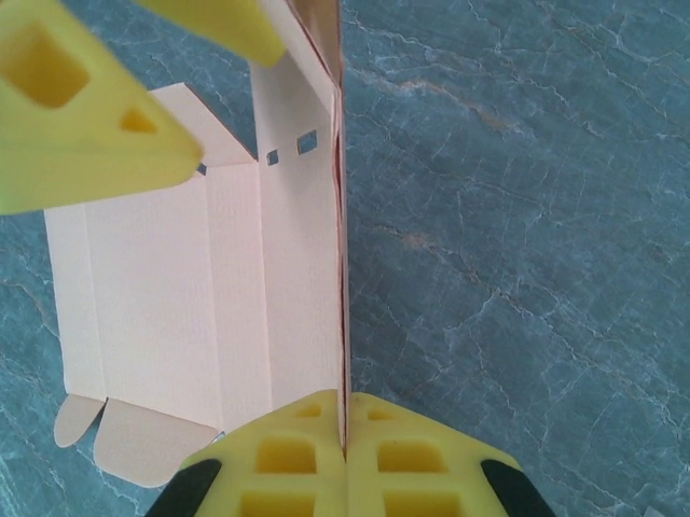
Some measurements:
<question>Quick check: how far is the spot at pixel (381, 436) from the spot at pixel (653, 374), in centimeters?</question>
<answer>25.9 centimeters.</answer>
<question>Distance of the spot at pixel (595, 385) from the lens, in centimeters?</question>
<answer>25.7 centimeters.</answer>
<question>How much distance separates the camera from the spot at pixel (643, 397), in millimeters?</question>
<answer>253 millimeters.</answer>
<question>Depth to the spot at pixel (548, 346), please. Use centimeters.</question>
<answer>26.3 centimeters.</answer>
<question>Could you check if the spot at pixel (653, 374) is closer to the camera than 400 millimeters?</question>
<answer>Yes.</answer>
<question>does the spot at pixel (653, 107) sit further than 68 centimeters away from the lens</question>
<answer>No.</answer>
